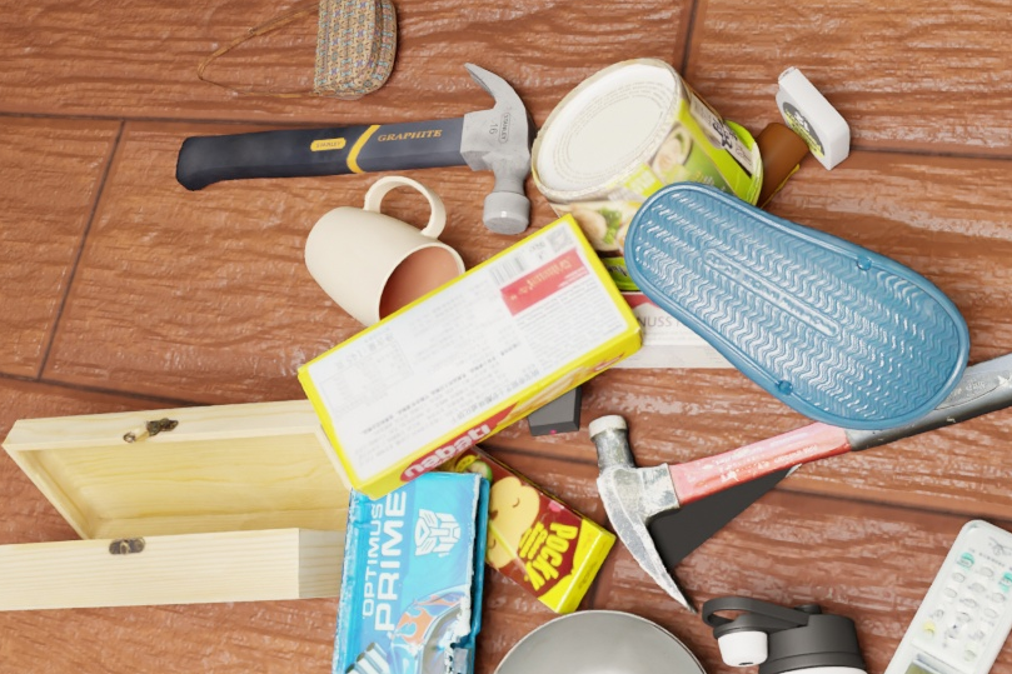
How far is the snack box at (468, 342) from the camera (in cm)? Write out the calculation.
Endpoints: (327, 442), (612, 279)
Physical size ≈ 20.6 cm
Size in the image = √((612 - 327)² + (442 - 279)²) = 328 px
Focal length ≈ 1150 px
Depth = focal length × physical size / size in the image = 1150 × 20.6 / 328 = 72.2 cm
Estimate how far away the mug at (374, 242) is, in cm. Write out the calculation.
Endpoints: (311, 277), (442, 202)
Physical size ≈ 11.1 cm
Size in the image = √((442 - 311)² + (277 - 202)²) = 151 px
Depth = focal length × physical size / size in the image = 1150 × 11.1 / 151 = 84.5 cm
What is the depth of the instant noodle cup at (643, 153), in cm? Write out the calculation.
Endpoints: (631, 58), (752, 203)
Physical size ≈ 12.8 cm
Size in the image = √((752 - 631)² + (203 - 58)²) = 189 px
Depth = focal length × physical size / size in the image = 1150 × 12.8 / 189 = 77.9 cm
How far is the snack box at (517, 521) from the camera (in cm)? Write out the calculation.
Endpoints: (440, 467), (598, 569)
Physical size ≈ 12.8 cm
Size in the image = √((598 - 440)² + (569 - 467)²) = 188 px
Depth = focal length × physical size / size in the image = 1150 × 12.8 / 188 = 78.3 cm
